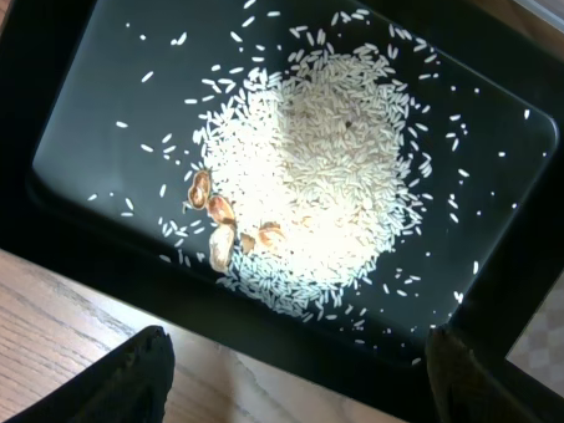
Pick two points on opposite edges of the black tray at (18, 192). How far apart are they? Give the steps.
True span ≈ 26.8 cm
Edge pixels: (6, 25), (563, 265)
Apparent span = sqrt((563 - 6)^2 + (265 - 25)^2) = 607 px
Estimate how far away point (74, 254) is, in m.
0.195
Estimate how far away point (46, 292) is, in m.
0.225
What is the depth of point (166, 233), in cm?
21.8
